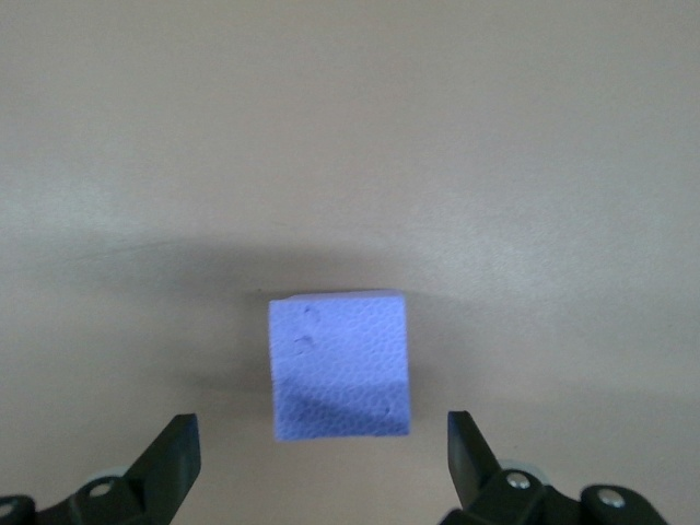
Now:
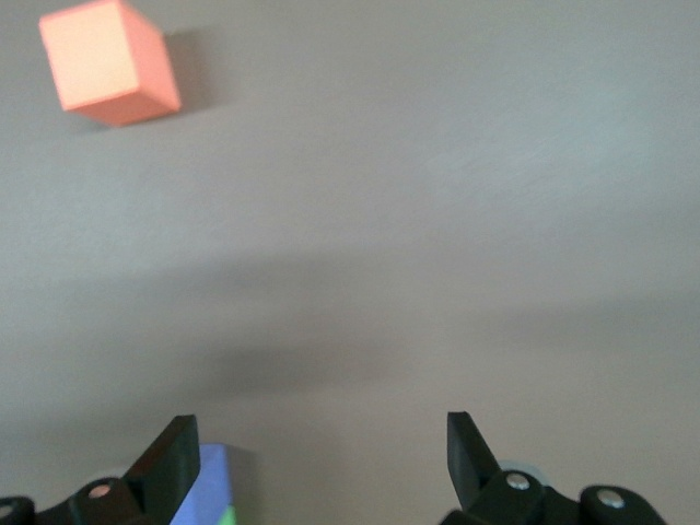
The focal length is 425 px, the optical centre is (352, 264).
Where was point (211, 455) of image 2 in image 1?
out of view
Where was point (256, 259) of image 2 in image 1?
out of view
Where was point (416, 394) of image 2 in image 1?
out of view
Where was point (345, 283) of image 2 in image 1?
out of view
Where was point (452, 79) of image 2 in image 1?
[130, 296]
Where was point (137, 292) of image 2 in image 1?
out of view
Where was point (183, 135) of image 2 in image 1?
out of view
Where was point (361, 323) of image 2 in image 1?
out of view
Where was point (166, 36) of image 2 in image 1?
out of view
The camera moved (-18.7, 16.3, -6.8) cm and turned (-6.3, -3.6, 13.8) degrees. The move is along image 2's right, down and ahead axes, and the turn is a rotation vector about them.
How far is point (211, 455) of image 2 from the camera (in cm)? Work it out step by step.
In image 1: out of view, so can't triangulate
Depth by eye ≈ 37.0 cm
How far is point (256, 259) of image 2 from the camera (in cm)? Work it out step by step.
In image 1: out of view, so can't triangulate
Depth by eye ≈ 35.9 cm
